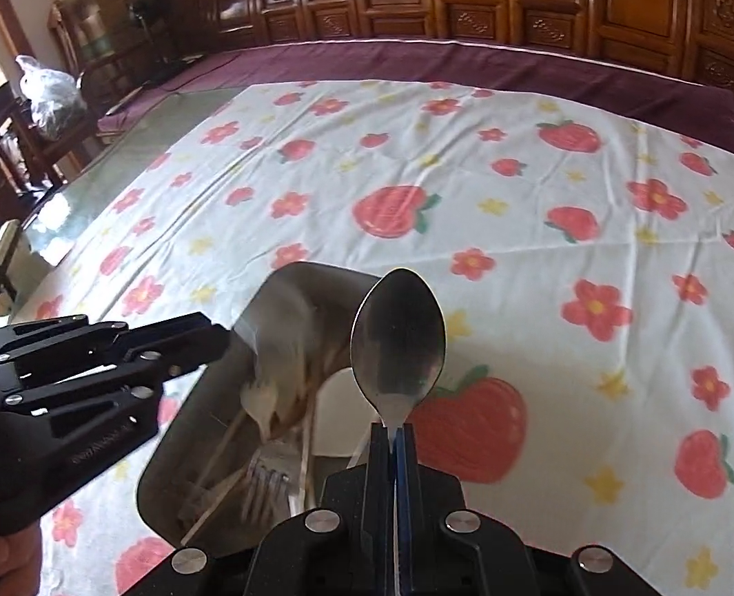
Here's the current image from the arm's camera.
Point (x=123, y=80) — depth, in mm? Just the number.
1375

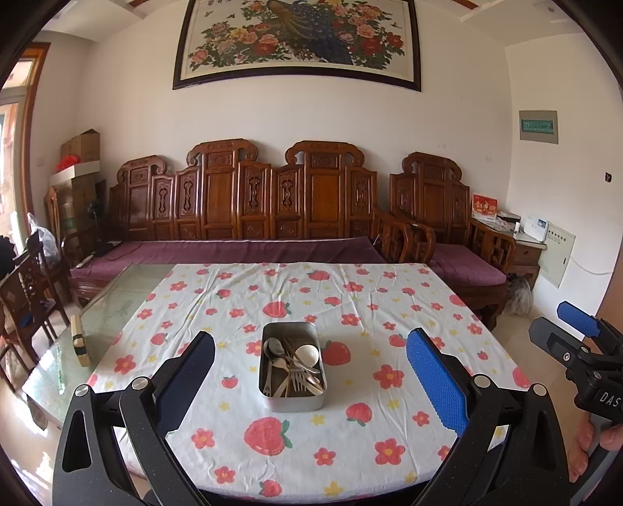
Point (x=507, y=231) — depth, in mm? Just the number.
1313

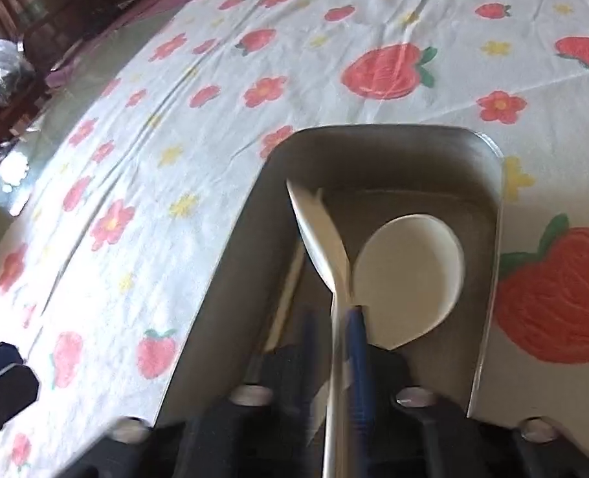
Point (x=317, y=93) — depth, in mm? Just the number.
321

